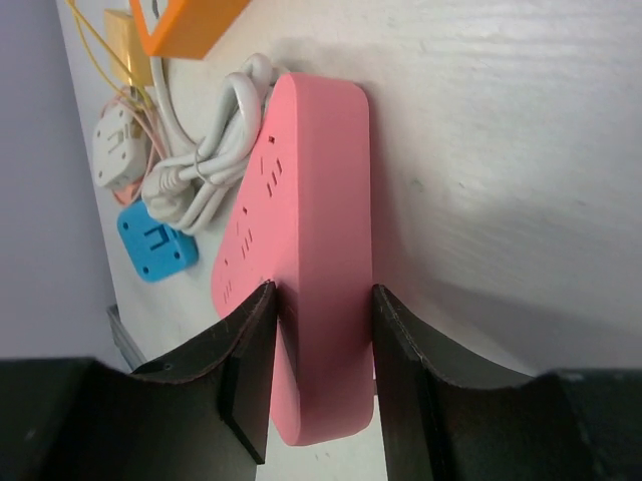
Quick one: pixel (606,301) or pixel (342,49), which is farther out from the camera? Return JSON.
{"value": "pixel (342,49)"}
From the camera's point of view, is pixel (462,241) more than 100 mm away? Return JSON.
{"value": true}
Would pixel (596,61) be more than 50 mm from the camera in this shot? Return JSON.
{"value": true}
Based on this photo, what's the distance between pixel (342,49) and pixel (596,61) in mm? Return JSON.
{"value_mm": 91}
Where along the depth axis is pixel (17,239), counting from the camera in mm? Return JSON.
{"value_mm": 535}
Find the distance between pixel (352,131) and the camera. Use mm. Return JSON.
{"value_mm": 137}
